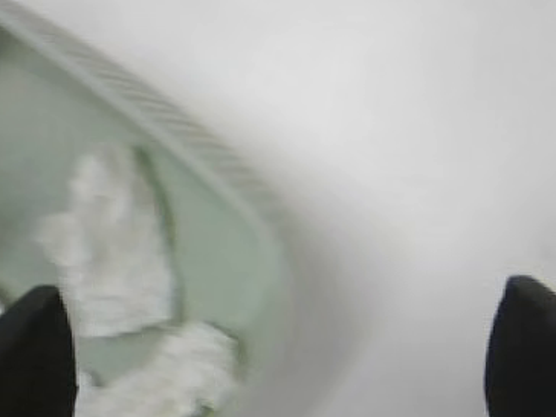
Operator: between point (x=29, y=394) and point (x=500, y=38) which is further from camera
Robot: point (x=500, y=38)
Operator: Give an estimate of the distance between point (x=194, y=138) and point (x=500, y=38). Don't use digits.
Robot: twelve centimetres
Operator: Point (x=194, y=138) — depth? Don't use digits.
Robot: twenty-six centimetres
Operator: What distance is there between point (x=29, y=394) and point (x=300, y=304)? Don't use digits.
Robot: nineteen centimetres
